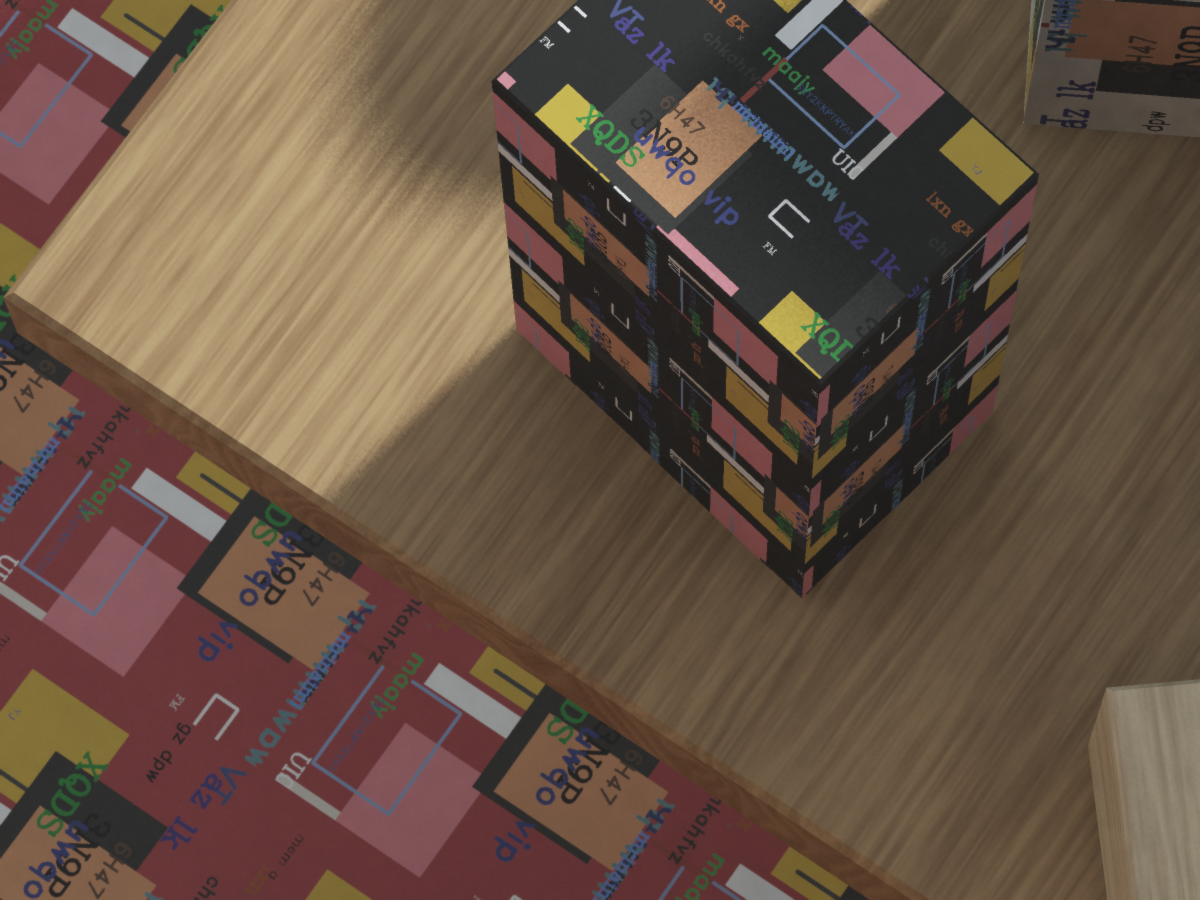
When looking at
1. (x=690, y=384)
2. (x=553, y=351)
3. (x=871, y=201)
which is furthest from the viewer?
(x=553, y=351)

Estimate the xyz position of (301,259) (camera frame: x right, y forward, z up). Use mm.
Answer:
(-71, 1150, 45)

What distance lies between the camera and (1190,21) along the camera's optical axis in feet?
3.574

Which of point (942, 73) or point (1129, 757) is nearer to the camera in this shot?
point (1129, 757)

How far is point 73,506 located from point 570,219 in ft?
3.426

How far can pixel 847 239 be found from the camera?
982 mm

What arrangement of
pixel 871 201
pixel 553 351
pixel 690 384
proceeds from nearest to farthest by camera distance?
pixel 871 201 → pixel 690 384 → pixel 553 351

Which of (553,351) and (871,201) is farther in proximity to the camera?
(553,351)

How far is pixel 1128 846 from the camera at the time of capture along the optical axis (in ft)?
3.442

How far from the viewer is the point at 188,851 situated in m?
2.000

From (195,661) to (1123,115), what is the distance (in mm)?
943

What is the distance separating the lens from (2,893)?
78.60 inches

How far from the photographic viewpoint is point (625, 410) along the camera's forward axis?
1.118 metres

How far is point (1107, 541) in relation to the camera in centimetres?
112.5

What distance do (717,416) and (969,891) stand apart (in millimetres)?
131

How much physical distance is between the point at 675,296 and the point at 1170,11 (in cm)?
15.1

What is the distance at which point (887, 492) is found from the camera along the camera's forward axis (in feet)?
3.632

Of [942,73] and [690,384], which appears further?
[942,73]

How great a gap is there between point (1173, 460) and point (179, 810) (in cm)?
94.0

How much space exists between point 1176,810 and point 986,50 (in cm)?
21.1

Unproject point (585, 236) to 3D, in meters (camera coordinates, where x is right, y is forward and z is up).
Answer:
(-0.003, 1.029, 0.046)

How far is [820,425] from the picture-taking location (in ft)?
3.284

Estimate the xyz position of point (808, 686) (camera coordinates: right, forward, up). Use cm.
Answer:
(4.8, 111.6, -5.5)
